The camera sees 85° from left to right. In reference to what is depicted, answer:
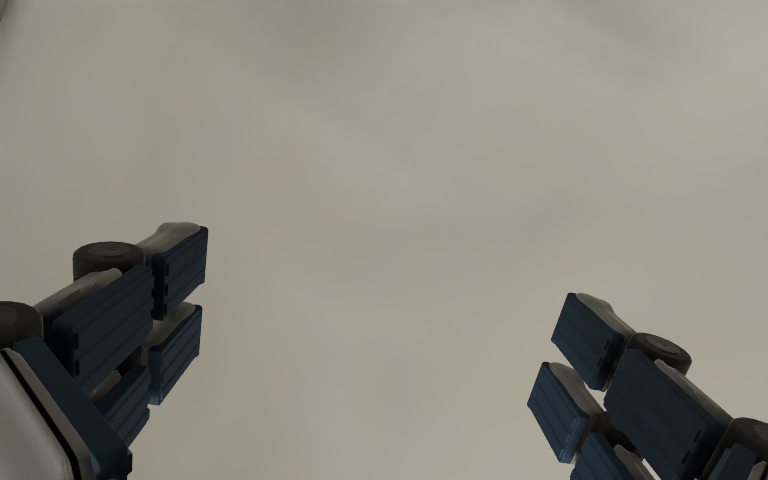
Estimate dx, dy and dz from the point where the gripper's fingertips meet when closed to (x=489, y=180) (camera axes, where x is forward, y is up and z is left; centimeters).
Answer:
(30.5, 9.2, -11.4)

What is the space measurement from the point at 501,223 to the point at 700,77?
22.6 centimetres

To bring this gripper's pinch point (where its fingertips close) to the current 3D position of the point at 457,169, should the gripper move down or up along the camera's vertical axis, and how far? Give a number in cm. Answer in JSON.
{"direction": "up", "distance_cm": 10.5}

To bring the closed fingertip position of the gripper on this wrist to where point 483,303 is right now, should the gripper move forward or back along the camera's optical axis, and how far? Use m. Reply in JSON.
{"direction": "forward", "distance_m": 0.315}

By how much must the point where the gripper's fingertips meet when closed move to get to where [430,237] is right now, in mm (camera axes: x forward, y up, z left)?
(325, 31, -53)

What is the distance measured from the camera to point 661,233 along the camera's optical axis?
414 millimetres

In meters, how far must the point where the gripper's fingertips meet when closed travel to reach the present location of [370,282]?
0.35

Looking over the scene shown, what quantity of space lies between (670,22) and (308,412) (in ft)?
1.87

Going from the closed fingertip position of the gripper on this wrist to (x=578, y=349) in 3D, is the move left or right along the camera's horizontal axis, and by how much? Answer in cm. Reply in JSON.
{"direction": "right", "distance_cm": 6.2}

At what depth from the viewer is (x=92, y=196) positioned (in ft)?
1.92

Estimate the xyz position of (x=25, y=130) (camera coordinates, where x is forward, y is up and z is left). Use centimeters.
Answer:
(60.8, 15.8, 51.7)

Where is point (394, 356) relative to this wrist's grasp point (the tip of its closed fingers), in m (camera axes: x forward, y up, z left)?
(0.345, -0.107, -0.013)

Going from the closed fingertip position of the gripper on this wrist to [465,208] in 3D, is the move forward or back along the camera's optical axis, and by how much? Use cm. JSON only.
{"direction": "forward", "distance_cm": 31.3}

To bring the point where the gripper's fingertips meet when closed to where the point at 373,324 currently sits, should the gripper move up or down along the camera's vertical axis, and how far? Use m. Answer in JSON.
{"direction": "down", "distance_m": 0.071}

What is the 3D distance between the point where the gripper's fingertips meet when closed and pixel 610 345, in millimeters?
70

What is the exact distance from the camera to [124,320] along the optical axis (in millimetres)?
92

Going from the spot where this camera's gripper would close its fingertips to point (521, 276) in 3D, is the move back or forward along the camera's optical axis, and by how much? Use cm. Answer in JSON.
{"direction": "forward", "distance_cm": 30.3}

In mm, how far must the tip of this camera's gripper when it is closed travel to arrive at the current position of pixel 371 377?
378

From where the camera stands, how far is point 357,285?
49.6 cm

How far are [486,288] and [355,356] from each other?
175 mm
